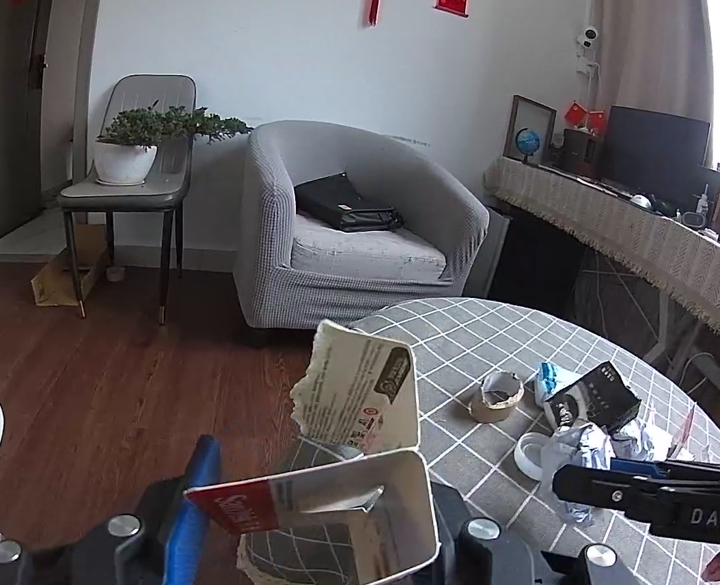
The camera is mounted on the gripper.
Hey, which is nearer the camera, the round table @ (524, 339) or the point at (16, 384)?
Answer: round table @ (524, 339)
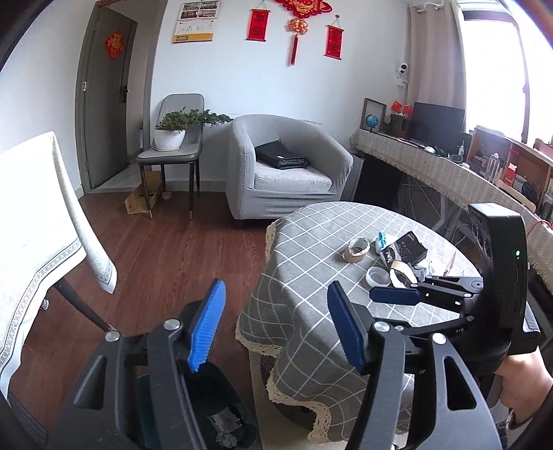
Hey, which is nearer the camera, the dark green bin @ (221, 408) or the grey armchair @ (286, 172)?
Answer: dark green bin
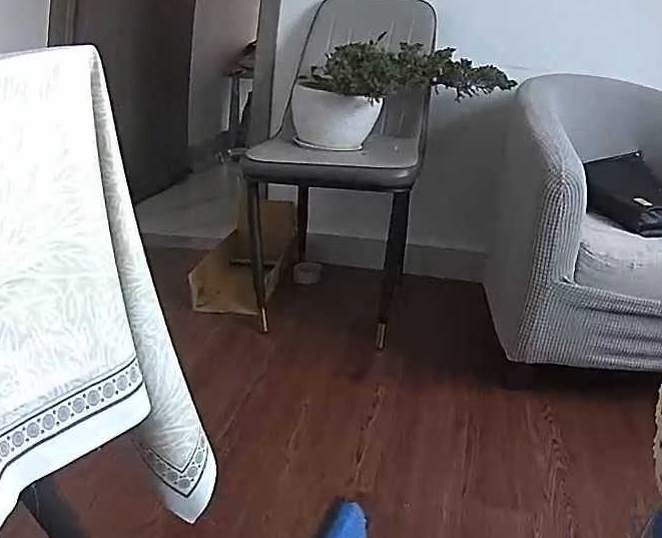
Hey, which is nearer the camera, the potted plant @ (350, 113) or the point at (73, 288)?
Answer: point at (73, 288)
